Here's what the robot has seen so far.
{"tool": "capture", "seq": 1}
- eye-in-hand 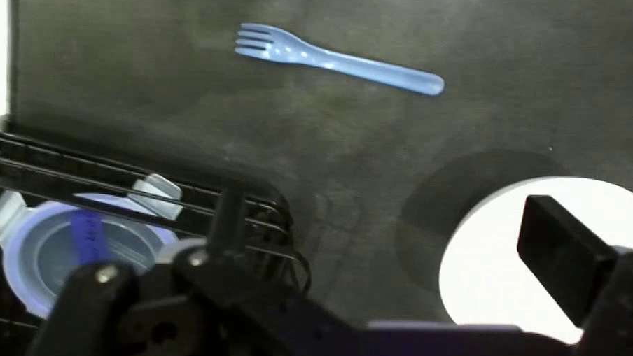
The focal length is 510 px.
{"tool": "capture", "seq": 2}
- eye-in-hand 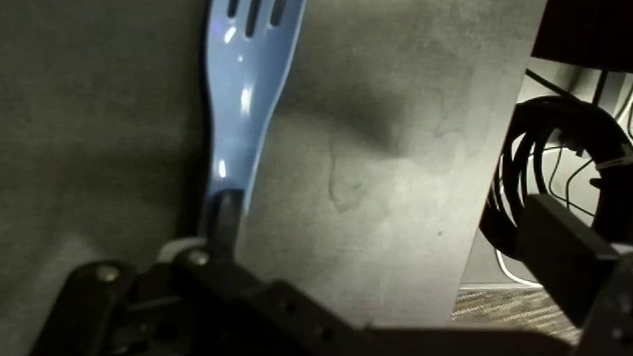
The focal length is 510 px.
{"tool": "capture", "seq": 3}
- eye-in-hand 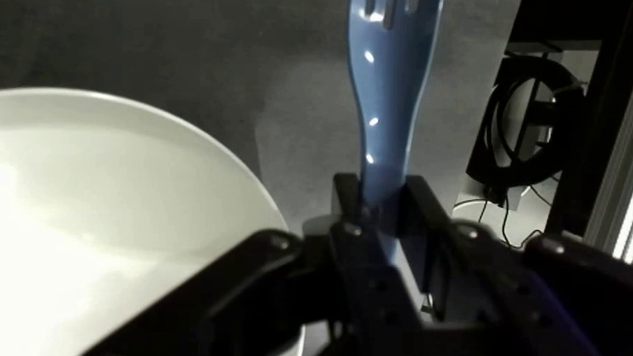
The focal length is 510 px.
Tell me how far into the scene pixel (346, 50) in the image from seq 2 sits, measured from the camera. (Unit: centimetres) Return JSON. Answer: {"value_cm": 16.7}
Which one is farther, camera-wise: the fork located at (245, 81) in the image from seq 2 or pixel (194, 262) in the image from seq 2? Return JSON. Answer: {"value": "fork located at (245, 81) in the image from seq 2"}
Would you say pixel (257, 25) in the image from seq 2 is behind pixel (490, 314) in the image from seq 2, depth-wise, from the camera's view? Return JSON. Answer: {"value": false}
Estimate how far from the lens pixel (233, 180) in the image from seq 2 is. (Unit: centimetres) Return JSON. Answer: {"value_cm": 16.3}
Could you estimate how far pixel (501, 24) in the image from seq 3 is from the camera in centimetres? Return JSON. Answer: {"value_cm": 31.3}
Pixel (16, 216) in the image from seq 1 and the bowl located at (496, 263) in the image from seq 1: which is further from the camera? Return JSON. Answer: {"value": "bowl located at (496, 263) in the image from seq 1"}
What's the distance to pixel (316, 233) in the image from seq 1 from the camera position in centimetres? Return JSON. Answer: {"value_cm": 49.9}
